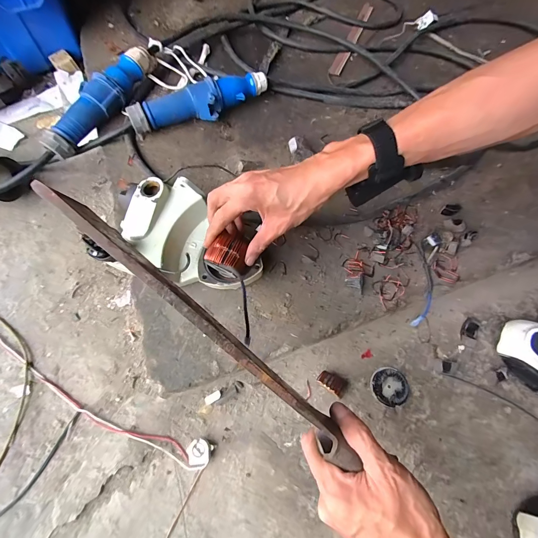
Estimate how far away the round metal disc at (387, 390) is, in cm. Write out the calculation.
Edge pixels: (390, 367), (390, 407)
Physical size ≈ 5.6 cm
Size in pixels = 407 − 367 = 40 px
Focal length ≈ 290 px
Depth = focal length × physical size / size in pixels = 290 × 5.6 / 40 = 40.6 cm
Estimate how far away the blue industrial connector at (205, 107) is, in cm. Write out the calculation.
Edge pixels: (133, 128), (266, 79)
Physical size ≈ 24.4 cm
Size in pixels = √((266 − 133)² + (128 − 79)²) = 142 px
Depth = focal length × physical size / size in pixels = 290 × 24.4 / 142 = 49.8 cm
